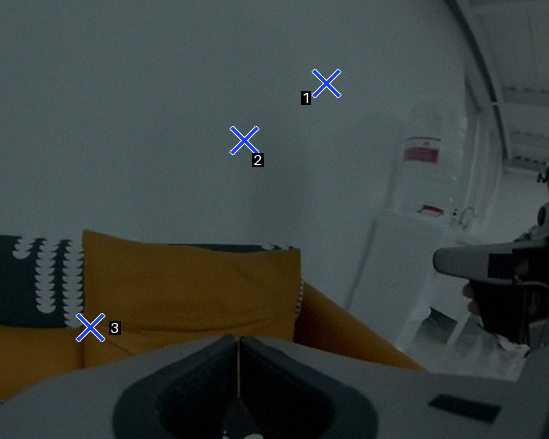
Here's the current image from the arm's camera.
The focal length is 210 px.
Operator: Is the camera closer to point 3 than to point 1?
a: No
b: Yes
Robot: b: Yes
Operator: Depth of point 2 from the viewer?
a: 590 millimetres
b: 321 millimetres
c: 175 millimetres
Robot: a: 590 millimetres
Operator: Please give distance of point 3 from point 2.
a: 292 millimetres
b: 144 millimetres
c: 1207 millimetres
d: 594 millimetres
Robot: d: 594 millimetres
